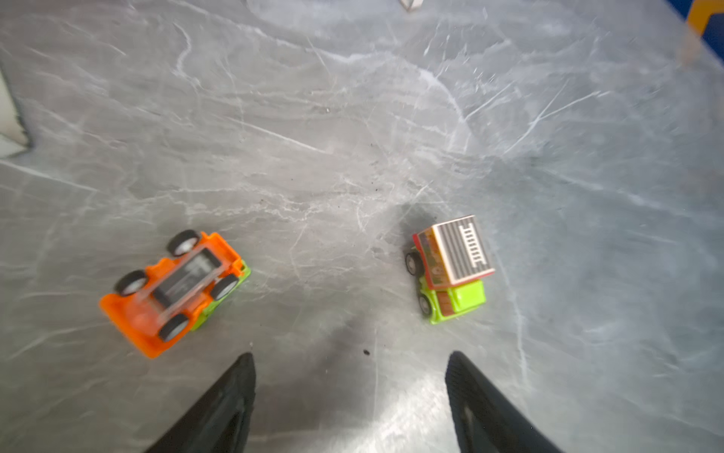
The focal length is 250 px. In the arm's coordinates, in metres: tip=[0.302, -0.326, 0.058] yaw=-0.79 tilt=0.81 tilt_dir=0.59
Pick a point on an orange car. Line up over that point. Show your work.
Orange car: pixel (172, 291)
Spot straight below the gripper: (334, 351)
Gap right in the image ≈ -0.071 m
Gap up in the image ≈ 0.027 m
Image right, in the arm's axes = (cos(yaw), sin(yaw)) = (cos(-0.79), sin(-0.79)) = (0.704, -0.710)
Image up, in the arm's axes = (-sin(yaw), cos(yaw)) = (0.710, 0.704)
Move = gap right * image right + gap up * image up = -0.071 * (0.704, -0.710) + 0.027 * (0.710, 0.704) = (-0.031, 0.069) m
Target = tip + move = (0.302, -0.326) + (-0.031, 0.069) = (0.271, -0.257) m
Distance to move = sqrt((-0.031)^2 + 0.069^2) = 0.076 m
Lined up before moving (within 0.02 m)? 0.076 >= 0.02, so no
